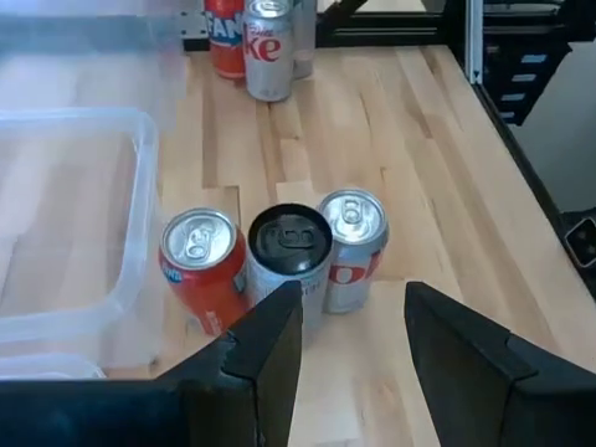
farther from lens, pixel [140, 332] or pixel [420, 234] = pixel [420, 234]
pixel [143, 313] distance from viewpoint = 39.0 cm
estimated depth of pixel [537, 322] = 39.2 cm
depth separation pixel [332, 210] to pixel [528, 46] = 37.2 cm
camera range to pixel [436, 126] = 55.6 cm
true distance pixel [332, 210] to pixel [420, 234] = 17.6 cm
